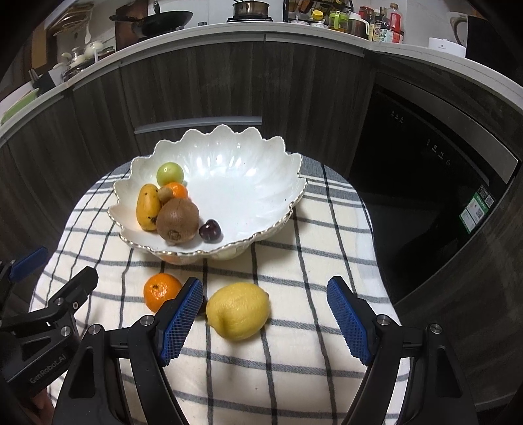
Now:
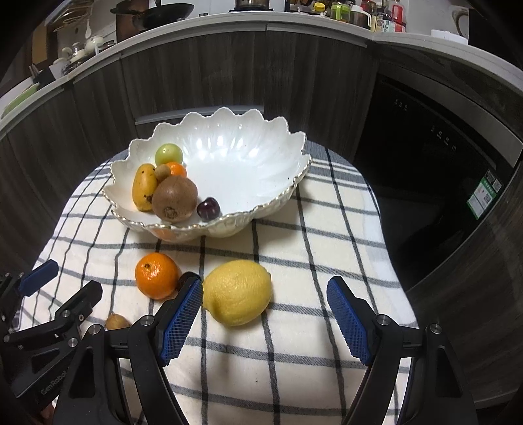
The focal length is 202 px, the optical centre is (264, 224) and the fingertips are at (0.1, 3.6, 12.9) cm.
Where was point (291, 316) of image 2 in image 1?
[287, 330]
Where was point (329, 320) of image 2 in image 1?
[321, 334]
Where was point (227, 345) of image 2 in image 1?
[230, 356]
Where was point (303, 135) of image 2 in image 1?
[300, 157]
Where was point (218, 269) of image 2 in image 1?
[221, 291]
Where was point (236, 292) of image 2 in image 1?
[238, 312]
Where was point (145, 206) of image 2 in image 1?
[150, 227]
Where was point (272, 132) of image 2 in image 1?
[270, 151]
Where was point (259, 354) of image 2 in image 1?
[258, 364]
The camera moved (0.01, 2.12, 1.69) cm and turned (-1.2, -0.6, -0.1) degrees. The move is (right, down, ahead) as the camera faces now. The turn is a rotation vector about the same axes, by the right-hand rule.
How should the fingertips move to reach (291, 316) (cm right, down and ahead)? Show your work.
Match in image 1: (287, 330)
Lens distortion: too large to triangulate
Depth by eye ≈ 17.7 cm
Right of the camera ≈ 2.6 cm
Down from the camera ≈ 8.7 cm
Offset = (right, down, depth) - fingertips = (2.6, 8.7, 17.7) - (0.1, 3.6, 12.9) = (2.5, 5.1, 4.8) cm
Would the fingertips close on that exact spot? no
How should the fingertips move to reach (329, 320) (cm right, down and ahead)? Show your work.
Match in image 1: (321, 334)
Lens distortion: too large to triangulate
Depth by eye ≈ 17.3 cm
Right of the camera ≈ 6.3 cm
Down from the camera ≈ 9.2 cm
Offset = (right, down, depth) - fingertips = (6.3, 9.2, 17.3) - (0.1, 3.6, 12.9) = (6.2, 5.6, 4.4) cm
Would the fingertips close on that exact spot? no
